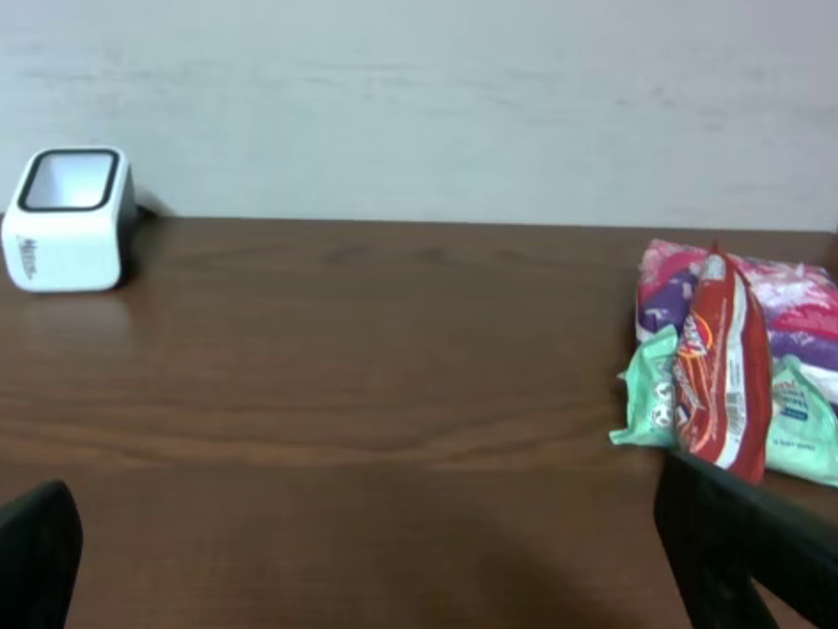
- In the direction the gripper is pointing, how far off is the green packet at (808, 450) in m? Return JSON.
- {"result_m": 0.180}
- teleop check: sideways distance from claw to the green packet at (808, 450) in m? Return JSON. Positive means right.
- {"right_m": 0.249}
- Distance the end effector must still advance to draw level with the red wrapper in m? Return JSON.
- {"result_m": 0.198}
